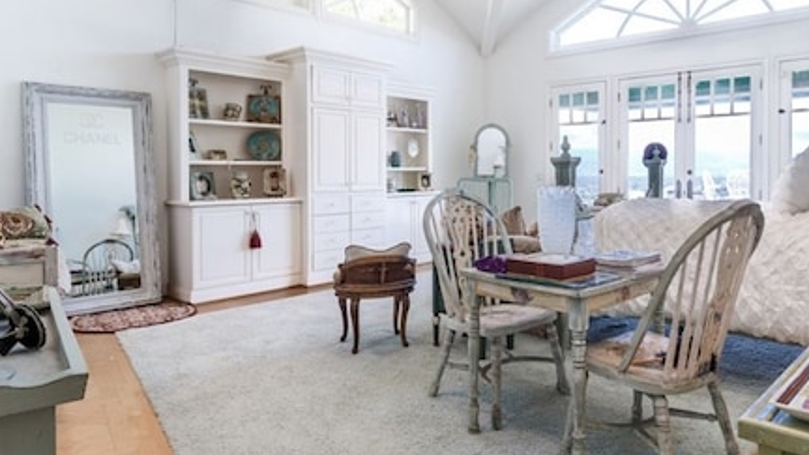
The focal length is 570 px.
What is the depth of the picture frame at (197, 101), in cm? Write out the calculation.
Endpoints: (196, 79), (197, 118)
Real size ≈ 34.8 cm
Size in the image = √((197 - 196)² + (118 - 79)²) = 39 px
Depth = focal length × real size / size in the image = 570 × 34.8 / 39 = 508.6 cm
